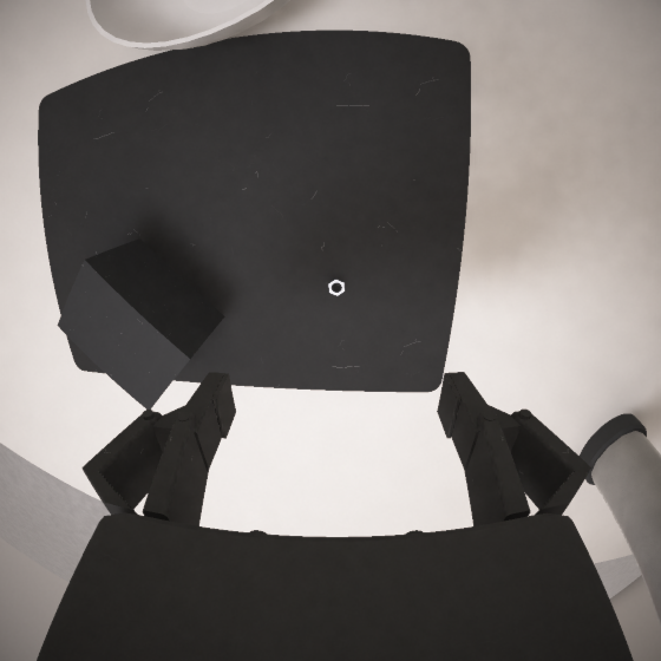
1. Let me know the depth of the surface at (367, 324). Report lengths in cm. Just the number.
23.0
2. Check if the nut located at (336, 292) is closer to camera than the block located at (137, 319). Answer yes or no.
No.
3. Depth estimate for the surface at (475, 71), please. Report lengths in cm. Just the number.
15.8
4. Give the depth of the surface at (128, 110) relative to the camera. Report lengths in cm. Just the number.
17.1
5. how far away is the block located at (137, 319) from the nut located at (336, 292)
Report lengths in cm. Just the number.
12.3
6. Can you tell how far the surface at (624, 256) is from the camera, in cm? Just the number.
19.8
